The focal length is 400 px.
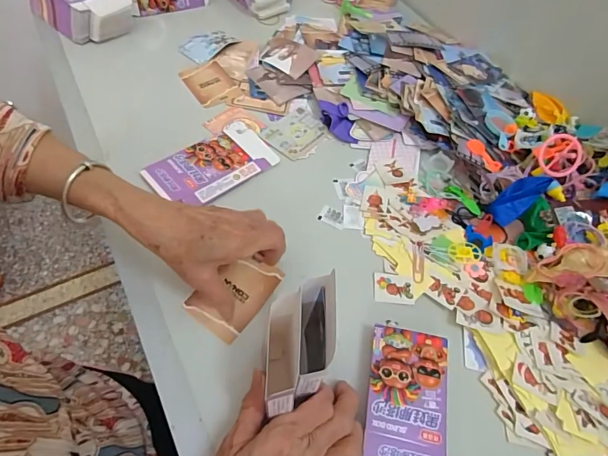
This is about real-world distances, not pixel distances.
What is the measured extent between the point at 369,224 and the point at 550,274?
0.19 m

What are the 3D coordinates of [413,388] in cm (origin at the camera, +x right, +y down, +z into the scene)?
(9.2, 13.5, 34.7)

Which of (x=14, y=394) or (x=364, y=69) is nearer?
(x=14, y=394)

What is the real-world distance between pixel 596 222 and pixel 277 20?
56.2 centimetres

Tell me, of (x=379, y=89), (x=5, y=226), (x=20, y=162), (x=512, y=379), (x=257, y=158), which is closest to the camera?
(x=20, y=162)

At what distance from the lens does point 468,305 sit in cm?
40.9

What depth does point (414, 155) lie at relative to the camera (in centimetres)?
52.6

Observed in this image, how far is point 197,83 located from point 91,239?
2.474 feet

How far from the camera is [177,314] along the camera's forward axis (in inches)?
14.87

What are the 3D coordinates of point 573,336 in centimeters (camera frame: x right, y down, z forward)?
(25.5, 10.3, 39.3)

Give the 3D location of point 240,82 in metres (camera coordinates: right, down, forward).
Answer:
(-0.094, -0.214, 0.574)

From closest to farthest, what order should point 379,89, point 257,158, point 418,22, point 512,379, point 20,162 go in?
point 20,162, point 512,379, point 257,158, point 379,89, point 418,22

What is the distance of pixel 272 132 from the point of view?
0.52 m

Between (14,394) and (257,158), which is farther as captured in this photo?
(257,158)

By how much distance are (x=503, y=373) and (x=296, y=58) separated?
0.48m

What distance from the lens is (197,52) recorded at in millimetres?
595

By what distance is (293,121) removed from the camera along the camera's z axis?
0.54m

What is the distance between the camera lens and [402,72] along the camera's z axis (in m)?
0.59

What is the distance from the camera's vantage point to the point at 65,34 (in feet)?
1.90

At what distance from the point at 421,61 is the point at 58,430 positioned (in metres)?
0.63

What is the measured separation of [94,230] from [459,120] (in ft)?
3.35

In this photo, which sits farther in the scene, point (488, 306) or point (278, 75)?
point (278, 75)

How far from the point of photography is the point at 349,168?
0.51 metres
